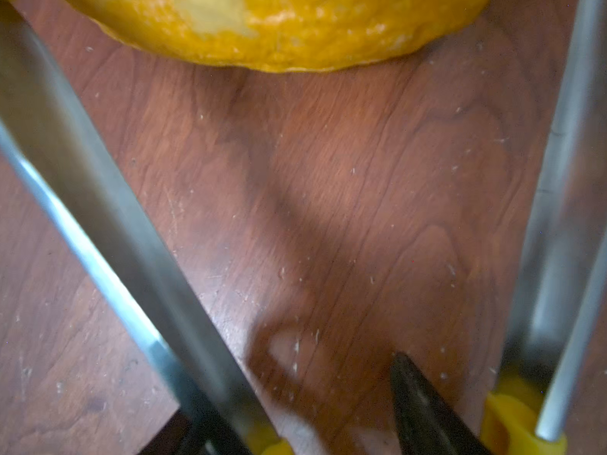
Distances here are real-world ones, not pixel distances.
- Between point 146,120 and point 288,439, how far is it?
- Around 13.4 centimetres.
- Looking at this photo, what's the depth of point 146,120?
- I'd estimate 11.1 centimetres.
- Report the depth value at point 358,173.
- Close to 9.7 centimetres.
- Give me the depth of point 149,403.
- Close to 11.3 centimetres.
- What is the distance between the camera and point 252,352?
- 10.5 centimetres, roughly.
